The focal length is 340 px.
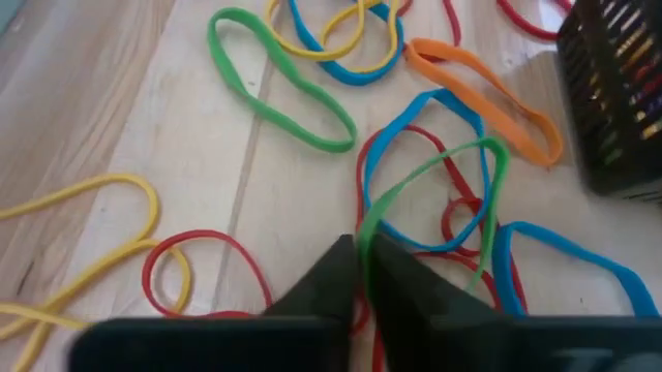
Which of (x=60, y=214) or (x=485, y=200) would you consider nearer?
(x=60, y=214)

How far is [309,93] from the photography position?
0.441ft

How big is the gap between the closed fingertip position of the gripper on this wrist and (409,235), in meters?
0.018

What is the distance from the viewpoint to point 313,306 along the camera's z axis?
0.061 meters

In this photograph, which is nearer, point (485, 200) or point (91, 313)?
point (91, 313)

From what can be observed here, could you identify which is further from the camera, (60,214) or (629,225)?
(629,225)

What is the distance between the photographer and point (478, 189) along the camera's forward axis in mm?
127

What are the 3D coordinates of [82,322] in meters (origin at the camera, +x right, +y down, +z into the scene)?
(-0.070, 0.038, 0.093)

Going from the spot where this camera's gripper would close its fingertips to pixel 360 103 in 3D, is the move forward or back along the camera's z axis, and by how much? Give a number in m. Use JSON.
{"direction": "forward", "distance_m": 0.026}

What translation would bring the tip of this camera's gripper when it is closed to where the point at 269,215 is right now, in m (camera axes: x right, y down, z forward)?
(-0.031, -0.010, 0.003)

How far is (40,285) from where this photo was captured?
0.312 ft

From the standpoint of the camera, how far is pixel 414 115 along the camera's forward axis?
0.134m

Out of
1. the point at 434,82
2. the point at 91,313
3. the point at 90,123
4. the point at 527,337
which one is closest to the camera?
the point at 527,337

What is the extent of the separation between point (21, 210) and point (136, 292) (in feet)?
0.149

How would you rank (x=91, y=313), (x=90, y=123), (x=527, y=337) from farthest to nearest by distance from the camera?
(x=90, y=123)
(x=91, y=313)
(x=527, y=337)

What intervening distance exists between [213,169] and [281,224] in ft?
0.101

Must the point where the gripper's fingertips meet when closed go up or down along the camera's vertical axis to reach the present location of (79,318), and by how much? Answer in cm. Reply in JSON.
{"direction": "down", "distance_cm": 1.8}

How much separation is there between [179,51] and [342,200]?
0.090 metres

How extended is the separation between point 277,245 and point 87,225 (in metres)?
0.059

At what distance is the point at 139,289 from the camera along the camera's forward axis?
9.8cm

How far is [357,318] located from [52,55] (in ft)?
0.482

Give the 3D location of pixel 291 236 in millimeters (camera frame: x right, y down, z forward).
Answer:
(-14, 16, 111)

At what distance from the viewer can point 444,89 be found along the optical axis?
142 mm

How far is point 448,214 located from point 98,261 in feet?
0.374

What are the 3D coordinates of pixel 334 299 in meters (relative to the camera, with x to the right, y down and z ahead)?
(0.000, 0.021, 0.064)

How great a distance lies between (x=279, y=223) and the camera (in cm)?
11.2

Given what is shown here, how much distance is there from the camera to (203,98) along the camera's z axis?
0.416 feet
